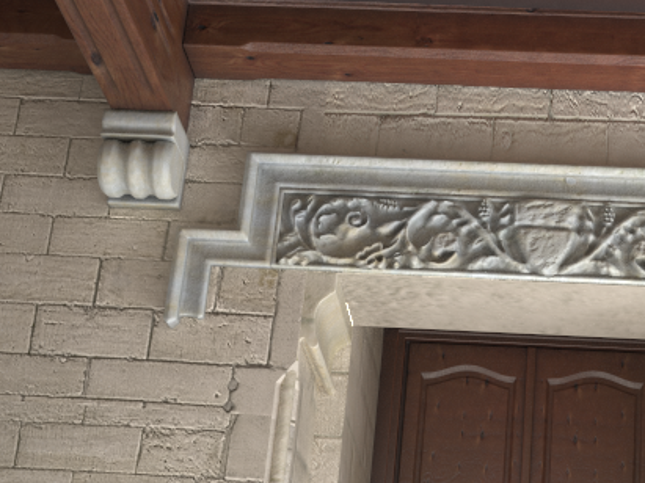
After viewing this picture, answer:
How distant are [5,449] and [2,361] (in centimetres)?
26

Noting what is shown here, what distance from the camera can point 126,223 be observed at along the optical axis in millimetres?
4145

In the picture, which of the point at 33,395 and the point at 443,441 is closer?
the point at 33,395

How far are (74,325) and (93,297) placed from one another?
0.32 ft

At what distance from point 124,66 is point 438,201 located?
939 millimetres

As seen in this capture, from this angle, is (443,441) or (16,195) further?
(443,441)

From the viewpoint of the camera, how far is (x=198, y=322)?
3.98m

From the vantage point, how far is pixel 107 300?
13.3ft

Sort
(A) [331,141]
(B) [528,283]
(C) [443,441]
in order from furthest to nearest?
(C) [443,441] > (A) [331,141] > (B) [528,283]

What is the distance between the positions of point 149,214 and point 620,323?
1425 mm

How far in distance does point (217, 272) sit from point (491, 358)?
4.68 feet

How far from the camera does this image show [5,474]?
3.85 meters

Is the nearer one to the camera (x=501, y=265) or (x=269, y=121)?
(x=501, y=265)

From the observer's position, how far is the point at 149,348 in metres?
3.96

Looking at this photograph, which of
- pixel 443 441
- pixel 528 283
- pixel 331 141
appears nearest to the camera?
pixel 528 283

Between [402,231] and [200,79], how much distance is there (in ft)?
2.70

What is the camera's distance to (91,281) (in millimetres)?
4075

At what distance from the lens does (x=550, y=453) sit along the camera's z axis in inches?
193

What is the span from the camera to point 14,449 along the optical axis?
388 cm

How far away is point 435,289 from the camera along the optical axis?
13.2ft

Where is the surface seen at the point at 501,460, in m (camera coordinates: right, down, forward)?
(0.64, 0.78, 4.91)

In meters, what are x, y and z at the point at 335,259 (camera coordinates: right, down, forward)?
(0.04, 0.05, 3.98)

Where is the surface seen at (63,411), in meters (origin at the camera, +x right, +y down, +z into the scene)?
(-0.71, 0.47, 3.91)
